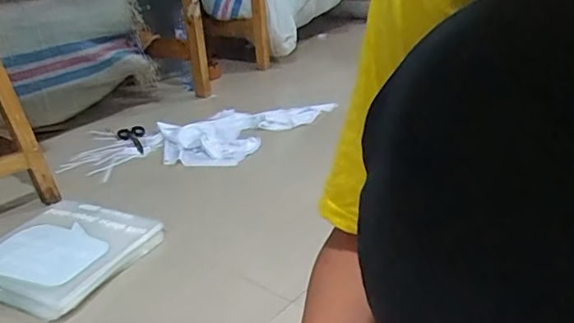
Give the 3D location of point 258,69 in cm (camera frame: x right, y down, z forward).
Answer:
(-10.5, -34.0, 191.5)

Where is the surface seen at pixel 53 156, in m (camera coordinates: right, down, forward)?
(-0.584, -0.011, 1.294)

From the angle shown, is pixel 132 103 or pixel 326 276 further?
pixel 132 103

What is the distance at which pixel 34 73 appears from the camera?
1302 mm

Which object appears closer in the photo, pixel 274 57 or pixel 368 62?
pixel 368 62

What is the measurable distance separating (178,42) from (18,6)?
0.575 m

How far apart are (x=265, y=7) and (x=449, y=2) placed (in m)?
1.686

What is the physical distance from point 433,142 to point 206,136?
3.663 feet

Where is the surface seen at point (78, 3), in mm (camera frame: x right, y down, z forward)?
(-493, -372, 1222)

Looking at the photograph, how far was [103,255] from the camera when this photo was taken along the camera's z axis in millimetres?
868

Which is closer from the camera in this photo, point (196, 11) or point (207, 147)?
point (207, 147)

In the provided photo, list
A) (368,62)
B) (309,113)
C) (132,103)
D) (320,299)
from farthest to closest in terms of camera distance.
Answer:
(132,103) → (309,113) → (320,299) → (368,62)

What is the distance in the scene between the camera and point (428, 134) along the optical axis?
0.290m

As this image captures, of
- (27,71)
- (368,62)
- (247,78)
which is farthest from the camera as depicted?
(247,78)

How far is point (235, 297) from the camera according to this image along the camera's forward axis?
33.58 inches

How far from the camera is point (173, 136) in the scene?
1.363 m

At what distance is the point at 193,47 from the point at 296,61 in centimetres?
49.4

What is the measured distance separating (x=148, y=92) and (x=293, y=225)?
0.660m

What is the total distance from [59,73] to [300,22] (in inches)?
42.52

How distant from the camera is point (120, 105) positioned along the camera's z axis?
1614 millimetres

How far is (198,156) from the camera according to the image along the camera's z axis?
4.209 ft

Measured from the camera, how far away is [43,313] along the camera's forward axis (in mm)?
768

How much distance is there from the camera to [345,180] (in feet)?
1.311
